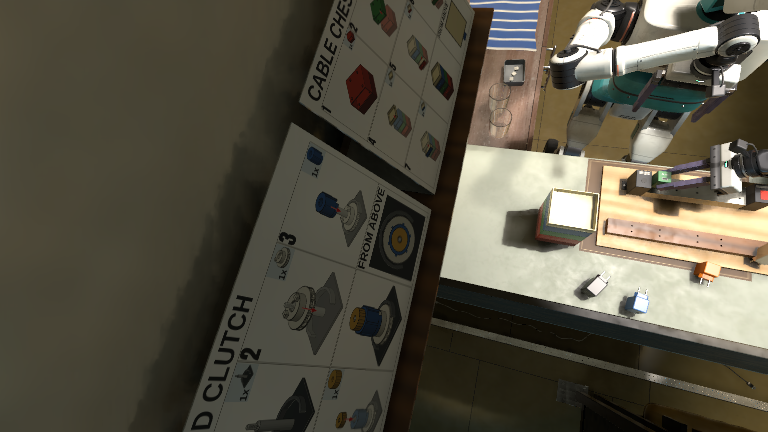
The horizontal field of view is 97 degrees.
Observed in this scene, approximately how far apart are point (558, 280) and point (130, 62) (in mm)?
1161

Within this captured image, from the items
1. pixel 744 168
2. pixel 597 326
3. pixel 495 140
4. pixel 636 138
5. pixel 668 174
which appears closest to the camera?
pixel 597 326

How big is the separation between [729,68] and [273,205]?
3.208 ft

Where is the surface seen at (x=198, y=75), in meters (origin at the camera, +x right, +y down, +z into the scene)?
(-0.191, -0.145, 0.353)

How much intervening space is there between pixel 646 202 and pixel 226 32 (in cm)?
124.9

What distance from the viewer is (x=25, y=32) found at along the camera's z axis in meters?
0.22

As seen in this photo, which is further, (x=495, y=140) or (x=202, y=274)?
(x=495, y=140)

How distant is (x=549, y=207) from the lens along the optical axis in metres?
0.98

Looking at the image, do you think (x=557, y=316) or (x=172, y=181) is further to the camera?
(x=557, y=316)

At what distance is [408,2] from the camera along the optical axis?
0.57 m

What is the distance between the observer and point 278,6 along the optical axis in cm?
45.2

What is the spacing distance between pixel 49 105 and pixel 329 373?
39.5cm

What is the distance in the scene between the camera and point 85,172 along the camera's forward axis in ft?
0.88

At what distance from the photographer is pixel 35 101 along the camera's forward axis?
9.19 inches

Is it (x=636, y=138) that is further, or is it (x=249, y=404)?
(x=636, y=138)

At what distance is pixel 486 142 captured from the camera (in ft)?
4.39

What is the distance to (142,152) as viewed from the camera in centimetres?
31.1

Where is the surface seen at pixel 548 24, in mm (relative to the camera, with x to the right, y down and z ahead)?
(692, -806, 1441)

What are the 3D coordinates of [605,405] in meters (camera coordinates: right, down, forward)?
(0.858, 0.734, 1.325)

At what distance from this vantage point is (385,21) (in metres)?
0.53

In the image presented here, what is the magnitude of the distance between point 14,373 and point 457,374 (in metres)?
1.77

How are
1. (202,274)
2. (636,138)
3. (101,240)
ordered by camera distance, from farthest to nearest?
(636,138)
(202,274)
(101,240)

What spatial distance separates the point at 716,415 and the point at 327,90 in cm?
210.1
